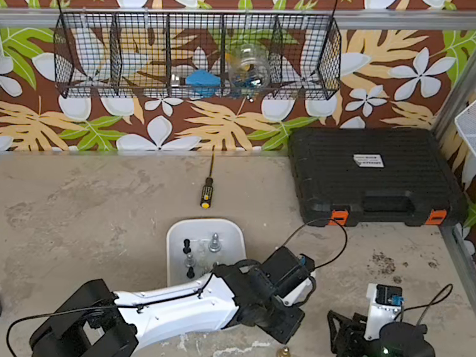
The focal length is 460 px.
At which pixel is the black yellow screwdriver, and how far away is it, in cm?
(206, 201), 111.1 cm
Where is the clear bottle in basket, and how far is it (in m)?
(249, 72), 0.987 m
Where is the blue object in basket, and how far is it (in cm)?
(204, 82), 96.5 cm
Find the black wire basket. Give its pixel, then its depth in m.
(264, 49), 0.992 m
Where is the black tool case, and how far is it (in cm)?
(354, 177), 111.1 cm
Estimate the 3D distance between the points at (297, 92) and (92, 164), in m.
0.551
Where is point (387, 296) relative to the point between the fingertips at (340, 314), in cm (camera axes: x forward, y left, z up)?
-12.3, -3.2, 5.9
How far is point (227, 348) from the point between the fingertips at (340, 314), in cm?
22.5
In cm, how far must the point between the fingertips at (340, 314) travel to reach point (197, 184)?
48.0
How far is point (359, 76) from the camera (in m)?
1.090
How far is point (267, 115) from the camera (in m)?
1.179
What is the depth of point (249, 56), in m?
0.942
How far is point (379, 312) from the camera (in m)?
0.741
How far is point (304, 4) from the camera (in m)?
0.945
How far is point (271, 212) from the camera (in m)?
1.112
